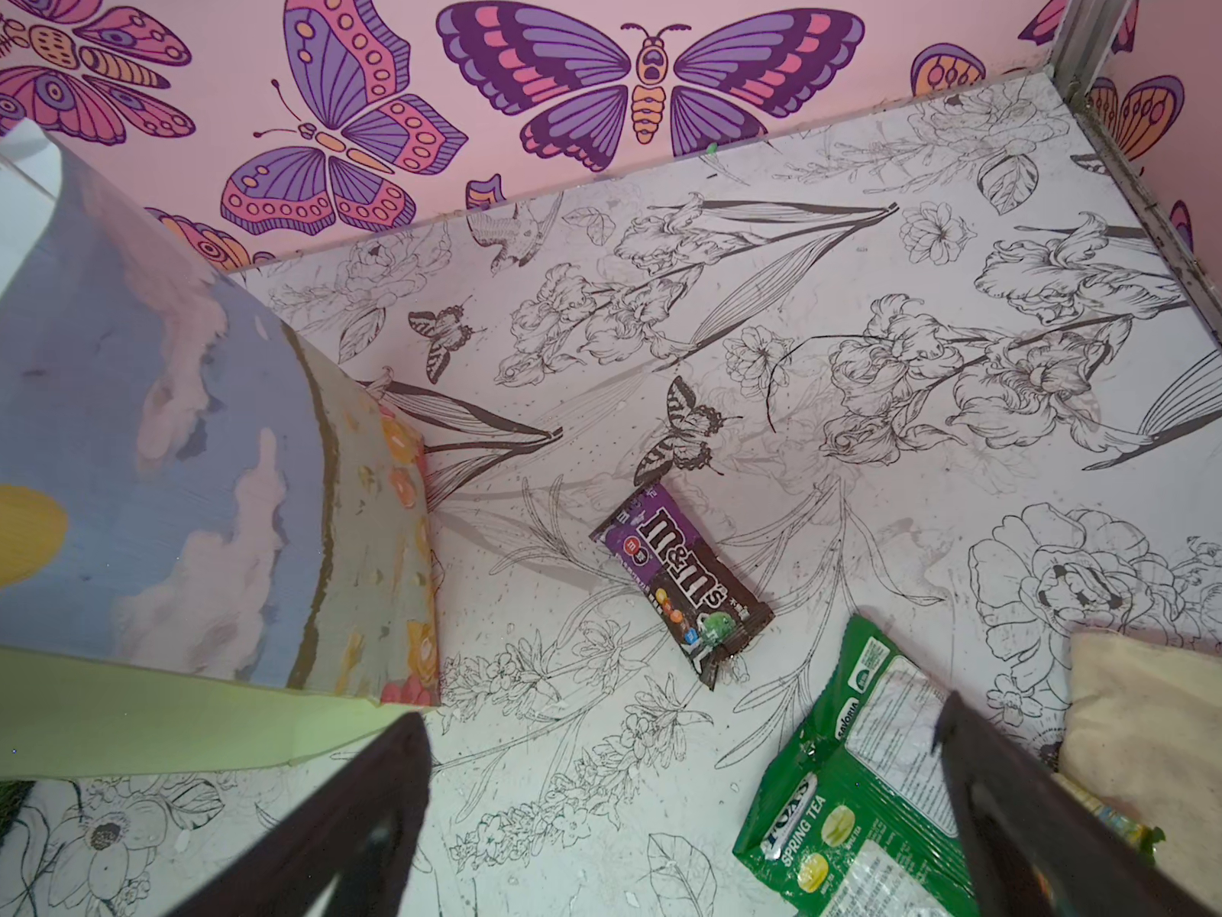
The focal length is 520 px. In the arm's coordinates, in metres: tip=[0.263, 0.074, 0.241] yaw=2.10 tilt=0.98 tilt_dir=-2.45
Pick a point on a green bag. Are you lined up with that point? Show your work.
Green bag: at (845, 838)
Spot straight below the gripper: (778, 752)
Offset right in the picture ≈ 0.031 m
Offset up in the picture ≈ -0.033 m
Picture right, in the arm's axes = (cos(yaw), sin(yaw)) = (cos(2.10), sin(2.10)) = (-0.505, 0.863)
Picture up, in the arm's axes = (-sin(yaw), cos(yaw)) = (-0.863, -0.505)
Move = offset right × picture right + offset up × picture up = 0.031 × (-0.505, 0.863) + (-0.033) × (-0.863, -0.505) = (0.013, 0.043) m
New position = tip + move = (0.263, 0.074) + (0.013, 0.043) = (0.276, 0.117) m
Distance to move = √(0.013² + 0.043²) = 0.045 m
Lined up (within 0.02 m)? 0.045 ≥ 0.02, so no
